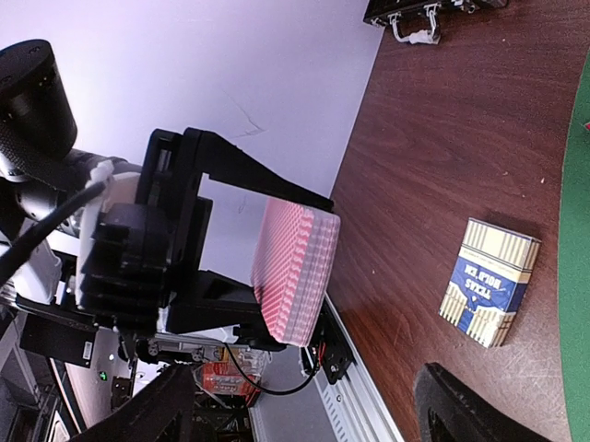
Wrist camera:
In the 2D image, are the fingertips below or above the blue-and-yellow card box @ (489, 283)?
In the 2D image, the fingertips are below the blue-and-yellow card box @ (489, 283).

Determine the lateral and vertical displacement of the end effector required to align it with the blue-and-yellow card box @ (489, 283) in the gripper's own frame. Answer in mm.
It's 145mm right and 43mm down in the gripper's frame.

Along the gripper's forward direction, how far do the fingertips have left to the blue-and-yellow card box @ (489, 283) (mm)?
109mm along the approach axis.

